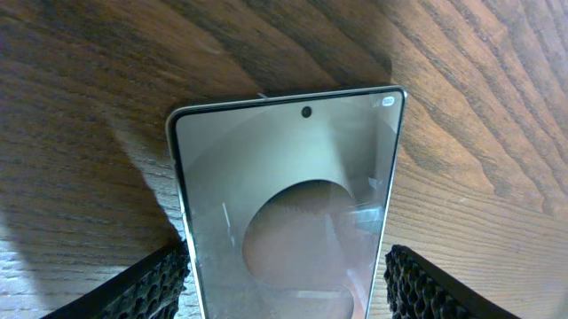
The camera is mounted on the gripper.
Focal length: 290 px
the phone @ (285,159) in-plane fingertip correction:
Right by 0.0 cm, then up by 3.1 cm.
range to the phone @ (285,159):
9.5 cm.
